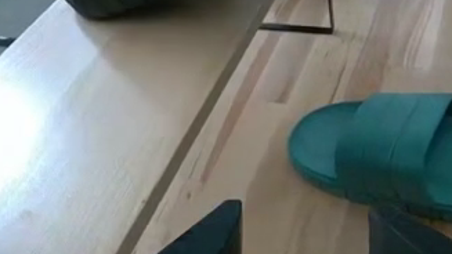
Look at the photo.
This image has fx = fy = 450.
Input: Does the teal slide come after or before the image centre in a left-to-right scan?
A. before B. after
Output: B.
Input: Starting at the middle of the photo, does the path to the teal slide head away from or towards the left border?
A. away from B. towards
Output: A.
